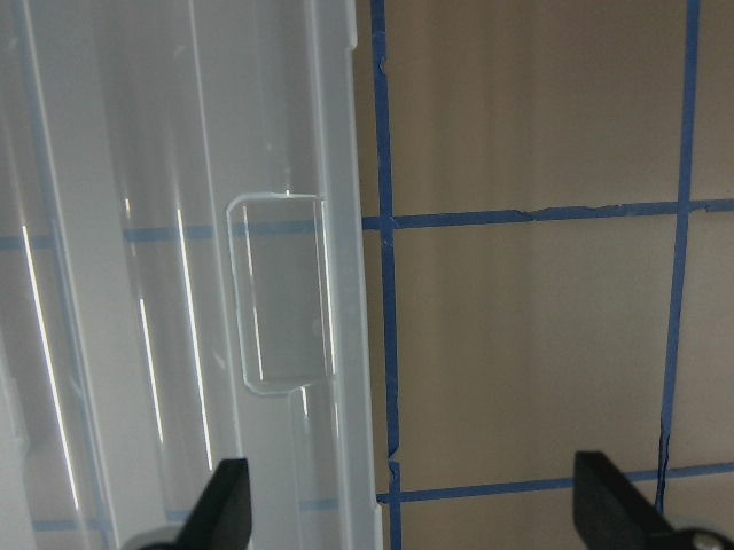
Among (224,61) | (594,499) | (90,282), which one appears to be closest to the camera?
(594,499)

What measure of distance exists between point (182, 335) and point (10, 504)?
21.0 centimetres

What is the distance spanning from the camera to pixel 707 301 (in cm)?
44.5

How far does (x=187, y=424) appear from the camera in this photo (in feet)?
1.436

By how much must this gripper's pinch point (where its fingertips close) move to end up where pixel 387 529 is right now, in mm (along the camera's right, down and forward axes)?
(4, 169, 312)

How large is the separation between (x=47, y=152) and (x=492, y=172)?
12.95 inches

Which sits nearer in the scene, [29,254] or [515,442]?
[29,254]

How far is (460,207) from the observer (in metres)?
0.415

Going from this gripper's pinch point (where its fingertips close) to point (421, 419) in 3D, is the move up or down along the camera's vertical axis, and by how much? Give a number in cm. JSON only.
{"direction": "down", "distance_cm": 6.5}

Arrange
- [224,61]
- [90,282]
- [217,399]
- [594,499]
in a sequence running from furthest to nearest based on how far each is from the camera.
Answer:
[217,399] → [90,282] → [224,61] → [594,499]

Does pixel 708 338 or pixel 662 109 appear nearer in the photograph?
pixel 662 109

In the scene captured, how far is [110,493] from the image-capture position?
44.6 centimetres

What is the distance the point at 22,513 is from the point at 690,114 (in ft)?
2.070

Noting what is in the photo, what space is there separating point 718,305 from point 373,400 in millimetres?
301

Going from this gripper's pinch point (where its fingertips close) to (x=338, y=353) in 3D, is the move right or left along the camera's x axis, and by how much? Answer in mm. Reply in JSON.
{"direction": "left", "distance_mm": 37}

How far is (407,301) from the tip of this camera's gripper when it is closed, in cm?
27.1

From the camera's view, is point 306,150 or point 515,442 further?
point 515,442

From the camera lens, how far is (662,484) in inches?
18.93

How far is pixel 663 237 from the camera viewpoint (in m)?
0.431

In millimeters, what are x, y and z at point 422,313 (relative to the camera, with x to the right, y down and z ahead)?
(43, 31, 431)

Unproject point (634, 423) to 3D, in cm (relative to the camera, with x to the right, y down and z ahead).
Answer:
(23.2, 13.0, 46.5)

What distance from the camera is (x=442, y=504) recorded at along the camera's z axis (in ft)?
1.543

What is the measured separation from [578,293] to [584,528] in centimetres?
32.3

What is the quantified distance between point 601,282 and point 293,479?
0.306 m

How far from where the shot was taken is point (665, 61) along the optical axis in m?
0.401

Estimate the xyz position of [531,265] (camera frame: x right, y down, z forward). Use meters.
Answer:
(0.130, -0.008, 0.428)

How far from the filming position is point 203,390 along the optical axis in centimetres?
43.2
